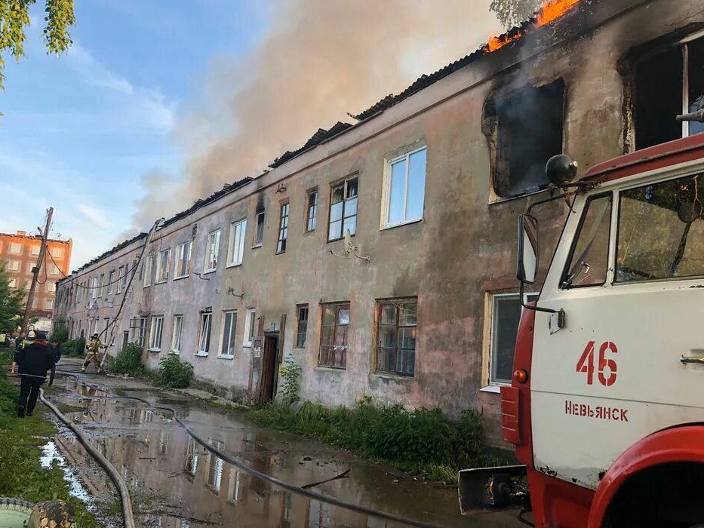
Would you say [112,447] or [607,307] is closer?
[607,307]

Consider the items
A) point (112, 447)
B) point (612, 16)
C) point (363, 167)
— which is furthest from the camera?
point (363, 167)

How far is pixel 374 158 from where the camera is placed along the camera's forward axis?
1183cm

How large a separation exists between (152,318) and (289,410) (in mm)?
13957

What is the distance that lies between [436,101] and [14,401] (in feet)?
34.2

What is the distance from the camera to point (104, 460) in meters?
7.42

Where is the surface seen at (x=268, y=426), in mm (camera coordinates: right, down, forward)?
(-1837, 3566, 12064)

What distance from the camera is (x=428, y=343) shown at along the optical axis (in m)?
9.37

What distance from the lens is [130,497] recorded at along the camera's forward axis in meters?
6.16

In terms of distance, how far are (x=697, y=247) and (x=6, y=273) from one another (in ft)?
112

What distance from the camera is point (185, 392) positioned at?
18.1 metres

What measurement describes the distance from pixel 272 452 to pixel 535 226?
7.32m

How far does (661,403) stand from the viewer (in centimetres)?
258

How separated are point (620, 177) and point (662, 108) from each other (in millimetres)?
5155

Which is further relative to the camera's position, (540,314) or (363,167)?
(363,167)

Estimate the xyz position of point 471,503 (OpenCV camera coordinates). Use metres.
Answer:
(0.77, 1.54, 3.53)

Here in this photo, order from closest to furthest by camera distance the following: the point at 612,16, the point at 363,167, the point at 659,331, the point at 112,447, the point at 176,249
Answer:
the point at 659,331
the point at 612,16
the point at 112,447
the point at 363,167
the point at 176,249

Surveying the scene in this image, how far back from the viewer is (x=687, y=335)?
254cm

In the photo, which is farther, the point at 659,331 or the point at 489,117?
the point at 489,117

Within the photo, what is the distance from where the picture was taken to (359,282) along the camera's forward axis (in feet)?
37.6

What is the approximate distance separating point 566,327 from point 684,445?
919 millimetres

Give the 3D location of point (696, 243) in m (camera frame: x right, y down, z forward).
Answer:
(1.70, -0.10, 2.70)

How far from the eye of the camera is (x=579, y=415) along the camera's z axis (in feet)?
9.74
